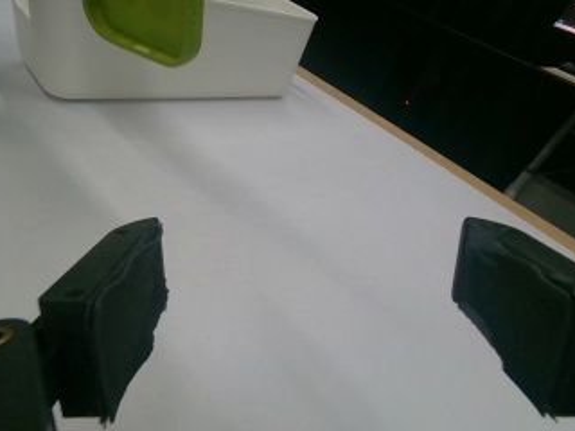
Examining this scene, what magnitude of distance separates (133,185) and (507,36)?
171.7 cm

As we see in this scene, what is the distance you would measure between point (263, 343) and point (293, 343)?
1.6 centimetres

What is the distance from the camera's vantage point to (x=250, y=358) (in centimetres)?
18.5

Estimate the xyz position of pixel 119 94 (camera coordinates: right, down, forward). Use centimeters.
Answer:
(-14.4, -10.4, 32.9)

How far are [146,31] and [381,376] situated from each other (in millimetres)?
222

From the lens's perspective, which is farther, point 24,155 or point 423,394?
point 24,155

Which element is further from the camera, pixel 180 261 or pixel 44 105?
pixel 44 105

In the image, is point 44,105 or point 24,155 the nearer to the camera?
point 24,155

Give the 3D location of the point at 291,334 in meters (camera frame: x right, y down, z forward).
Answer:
(0.002, 0.062, 0.204)

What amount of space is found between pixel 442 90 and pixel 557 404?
5.893 feet

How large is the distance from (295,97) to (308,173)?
7.02 inches

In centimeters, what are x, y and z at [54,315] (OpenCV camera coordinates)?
(-3.7, 1.6, 6.0)

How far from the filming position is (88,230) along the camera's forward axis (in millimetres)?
213

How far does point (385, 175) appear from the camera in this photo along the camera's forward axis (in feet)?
1.295

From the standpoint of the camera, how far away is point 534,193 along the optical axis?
1.609 m

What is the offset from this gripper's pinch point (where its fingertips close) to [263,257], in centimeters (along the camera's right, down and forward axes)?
(-2.0, 2.0, 12.9)

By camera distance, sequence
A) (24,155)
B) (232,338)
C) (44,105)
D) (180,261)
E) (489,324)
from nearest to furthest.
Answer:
(489,324) → (232,338) → (180,261) → (24,155) → (44,105)

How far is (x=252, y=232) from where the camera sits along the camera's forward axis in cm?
25.8

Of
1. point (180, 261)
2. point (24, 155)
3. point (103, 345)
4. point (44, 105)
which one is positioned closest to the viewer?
point (103, 345)

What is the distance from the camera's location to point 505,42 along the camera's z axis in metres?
1.533

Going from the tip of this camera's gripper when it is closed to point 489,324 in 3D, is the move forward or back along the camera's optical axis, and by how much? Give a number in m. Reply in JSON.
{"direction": "back", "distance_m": 0.025}

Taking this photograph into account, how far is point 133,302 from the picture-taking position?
75 mm

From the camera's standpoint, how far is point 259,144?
358 mm

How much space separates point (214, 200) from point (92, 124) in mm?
118

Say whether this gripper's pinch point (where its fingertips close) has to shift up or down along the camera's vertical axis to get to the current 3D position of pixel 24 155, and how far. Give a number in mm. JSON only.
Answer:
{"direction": "up", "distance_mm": 45}

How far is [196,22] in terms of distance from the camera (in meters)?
0.195

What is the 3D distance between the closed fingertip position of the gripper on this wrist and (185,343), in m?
0.100
